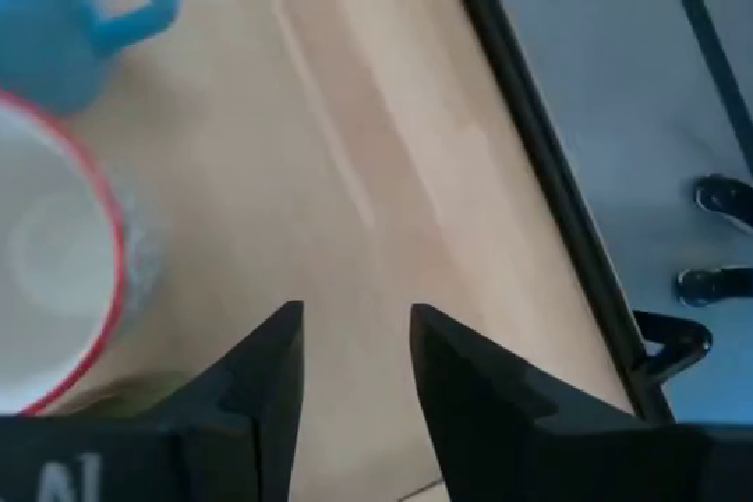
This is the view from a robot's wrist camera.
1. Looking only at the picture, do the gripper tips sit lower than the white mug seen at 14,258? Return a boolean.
true
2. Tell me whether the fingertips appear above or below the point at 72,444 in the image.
above
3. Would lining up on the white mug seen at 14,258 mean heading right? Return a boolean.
false
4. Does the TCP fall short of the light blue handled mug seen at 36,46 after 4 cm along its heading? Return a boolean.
true
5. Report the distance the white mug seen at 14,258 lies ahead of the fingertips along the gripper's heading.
0.007 m
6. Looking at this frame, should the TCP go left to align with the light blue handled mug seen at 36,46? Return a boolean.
true
